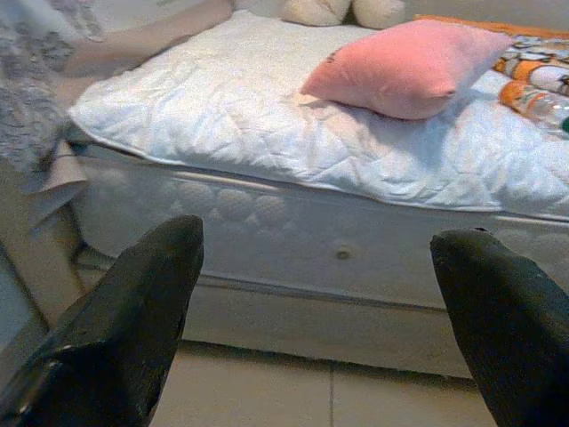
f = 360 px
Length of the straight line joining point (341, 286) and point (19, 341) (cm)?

72.0 cm

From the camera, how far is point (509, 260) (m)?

Estimated at 0.077 m.

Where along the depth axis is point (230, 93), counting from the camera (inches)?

It's roughly 27.5 in from the lens.

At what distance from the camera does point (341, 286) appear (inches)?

Maybe 28.0 in.

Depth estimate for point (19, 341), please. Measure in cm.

The depth is 79.3 cm.

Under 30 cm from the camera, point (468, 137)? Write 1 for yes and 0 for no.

0

